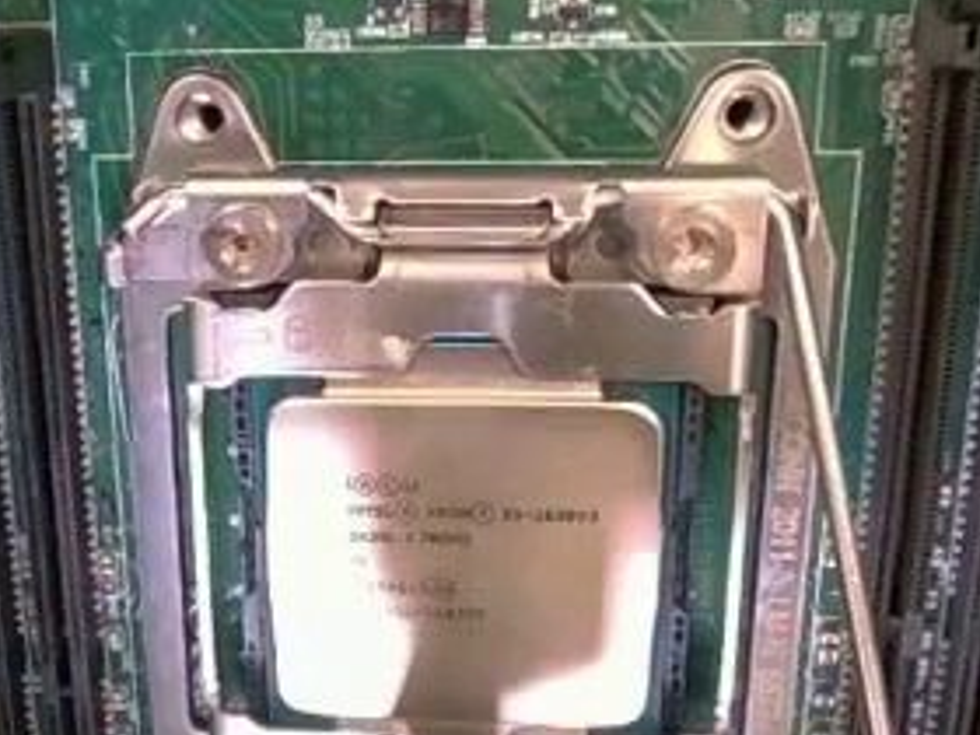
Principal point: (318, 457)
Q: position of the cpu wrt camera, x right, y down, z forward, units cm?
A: (1.6, 1.1, 15.1)
